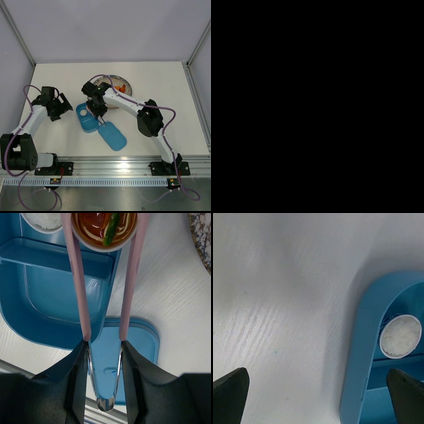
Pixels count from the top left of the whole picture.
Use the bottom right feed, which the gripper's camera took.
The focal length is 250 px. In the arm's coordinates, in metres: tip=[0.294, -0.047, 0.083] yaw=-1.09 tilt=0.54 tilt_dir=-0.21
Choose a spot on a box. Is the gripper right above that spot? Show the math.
Box: at (376, 419)
Where the gripper would land: (288, 329)
Offset right in the picture ≈ 0.099 m
Offset up in the picture ≈ -0.128 m
Picture right, in the arm's axes = (cos(yaw), sin(yaw)) = (cos(-1.09), sin(-1.09)) = (0.462, -0.887)
Picture up, in the arm's axes = (-sin(yaw), cos(yaw)) = (0.887, 0.462)
Move = offset right × picture right + offset up × picture up = 0.099 × (0.462, -0.887) + (-0.128) × (0.887, 0.462) = (-0.068, -0.147) m
Goal = tip + move = (0.294, -0.047) + (-0.068, -0.147) = (0.226, -0.194) m
Distance to move = √((-0.068)² + (-0.147)²) = 0.162 m
Lined up (within 0.02 m)? 0.162 ≥ 0.02, so no
